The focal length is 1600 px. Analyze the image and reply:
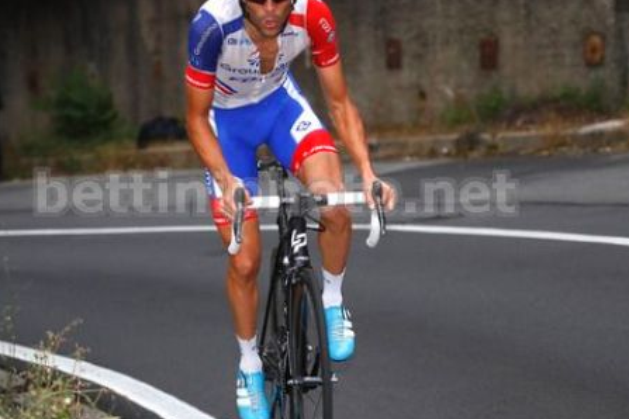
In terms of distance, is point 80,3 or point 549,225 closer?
point 549,225

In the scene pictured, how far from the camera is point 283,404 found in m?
6.68

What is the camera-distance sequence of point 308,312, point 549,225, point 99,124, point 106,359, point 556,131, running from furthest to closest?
point 99,124
point 556,131
point 549,225
point 106,359
point 308,312

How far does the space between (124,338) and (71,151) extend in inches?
419

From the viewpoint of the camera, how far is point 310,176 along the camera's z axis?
6790 mm

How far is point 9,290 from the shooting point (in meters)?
11.4

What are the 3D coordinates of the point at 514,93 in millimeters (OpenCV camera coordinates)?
(2301, -1338, 18527)

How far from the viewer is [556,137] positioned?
1669 centimetres

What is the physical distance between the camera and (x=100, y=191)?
16.9 metres

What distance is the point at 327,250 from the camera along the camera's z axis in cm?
683

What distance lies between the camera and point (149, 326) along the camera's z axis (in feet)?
31.9

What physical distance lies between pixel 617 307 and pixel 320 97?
11103 mm

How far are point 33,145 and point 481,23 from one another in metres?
6.01

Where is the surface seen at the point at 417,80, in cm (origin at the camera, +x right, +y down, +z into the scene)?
(121, -152, 1896)

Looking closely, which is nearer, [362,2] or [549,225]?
[549,225]

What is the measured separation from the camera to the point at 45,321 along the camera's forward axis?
10136 millimetres

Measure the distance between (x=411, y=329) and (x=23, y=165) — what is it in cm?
1161

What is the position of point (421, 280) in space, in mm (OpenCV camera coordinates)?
(690, 459, 10380)

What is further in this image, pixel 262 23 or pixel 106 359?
pixel 106 359

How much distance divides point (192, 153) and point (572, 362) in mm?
11066

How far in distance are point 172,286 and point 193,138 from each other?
4.42m

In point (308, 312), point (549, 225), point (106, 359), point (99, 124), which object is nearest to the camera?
point (308, 312)

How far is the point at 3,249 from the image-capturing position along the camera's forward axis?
13281 millimetres
